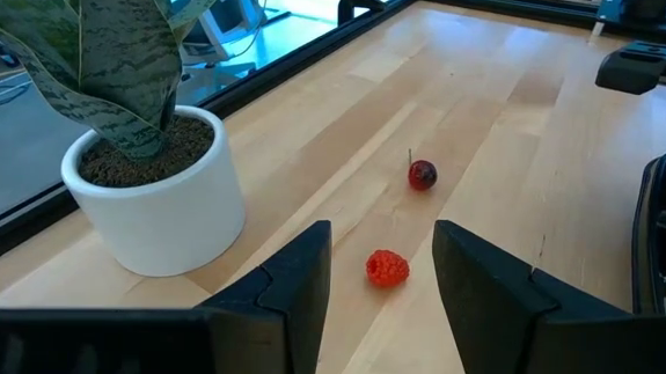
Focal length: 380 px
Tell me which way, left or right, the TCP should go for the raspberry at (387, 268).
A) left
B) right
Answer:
B)
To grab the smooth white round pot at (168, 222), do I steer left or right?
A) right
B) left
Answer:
B)
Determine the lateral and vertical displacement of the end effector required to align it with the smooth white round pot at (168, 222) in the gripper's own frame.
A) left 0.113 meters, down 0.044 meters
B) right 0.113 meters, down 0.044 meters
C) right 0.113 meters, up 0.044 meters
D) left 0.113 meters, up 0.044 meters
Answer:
A)
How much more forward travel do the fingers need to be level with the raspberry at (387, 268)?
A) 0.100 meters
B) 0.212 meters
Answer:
A)
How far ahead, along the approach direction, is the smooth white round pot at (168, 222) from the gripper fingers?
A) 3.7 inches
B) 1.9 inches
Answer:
A)
